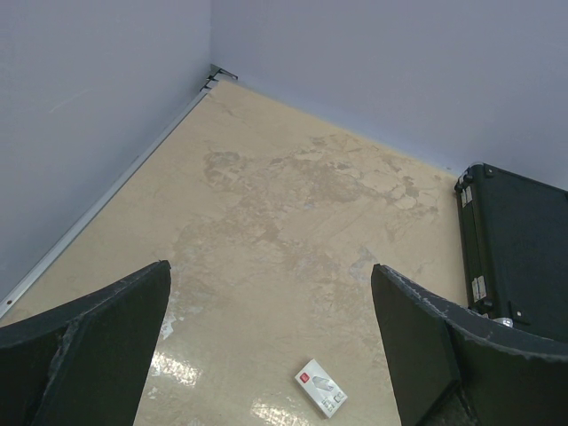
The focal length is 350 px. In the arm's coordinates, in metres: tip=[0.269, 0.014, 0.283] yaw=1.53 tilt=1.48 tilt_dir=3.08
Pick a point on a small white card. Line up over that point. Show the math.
Small white card: pixel (312, 377)
Going straight down, the gripper lands at: (229, 389)
Offset right in the picture ~ 0.087 m
Offset up in the picture ~ 0.012 m
Picture right, in the arm's axes = (cos(yaw), sin(yaw)) = (cos(1.53), sin(1.53)) = (0.041, 0.999)
Picture up, in the arm's axes = (-sin(yaw), cos(yaw)) = (-0.999, 0.041)
Move = offset right * picture right + offset up * picture up = 0.087 * (0.041, 0.999) + 0.012 * (-0.999, 0.041) = (-0.008, 0.087) m
Target = tip + move = (0.269, 0.014) + (-0.008, 0.087) = (0.261, 0.101) m
Length of the move = sqrt((-0.008)**2 + 0.087**2) = 0.087 m
Lined up before moving (within 0.02 m)? 0.087 >= 0.02, so no
